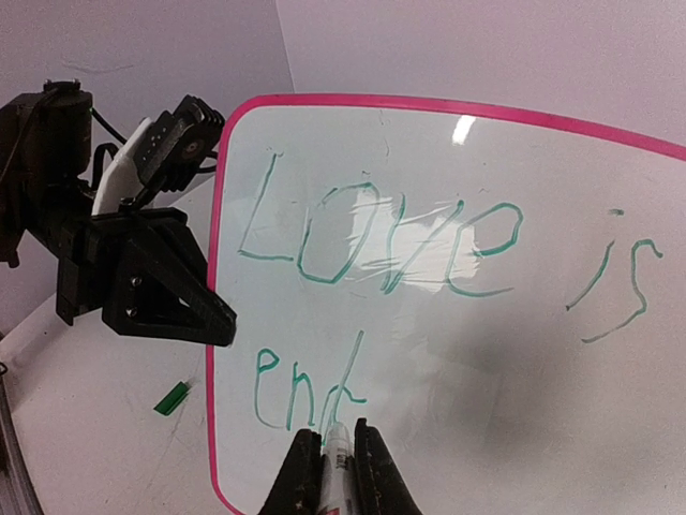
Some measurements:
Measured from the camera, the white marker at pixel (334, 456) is 79 mm away.
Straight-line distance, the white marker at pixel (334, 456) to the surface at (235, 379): 134 mm.
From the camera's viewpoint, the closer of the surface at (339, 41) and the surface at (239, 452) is the surface at (239, 452).
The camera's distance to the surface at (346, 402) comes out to 170 mm.
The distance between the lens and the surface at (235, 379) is 199 mm.
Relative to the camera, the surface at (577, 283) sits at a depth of 122 mm.
